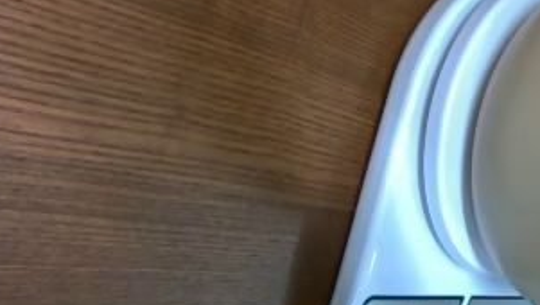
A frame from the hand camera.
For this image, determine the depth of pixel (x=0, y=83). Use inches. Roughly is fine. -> 7 in.
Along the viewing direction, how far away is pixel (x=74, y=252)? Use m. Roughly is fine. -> 0.19 m.
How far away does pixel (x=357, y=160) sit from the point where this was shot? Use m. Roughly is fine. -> 0.25 m.
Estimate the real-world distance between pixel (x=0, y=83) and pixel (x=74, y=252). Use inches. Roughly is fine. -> 2 in.
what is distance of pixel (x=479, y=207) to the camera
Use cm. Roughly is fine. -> 22 cm.
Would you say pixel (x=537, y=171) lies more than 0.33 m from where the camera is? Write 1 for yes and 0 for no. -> 0
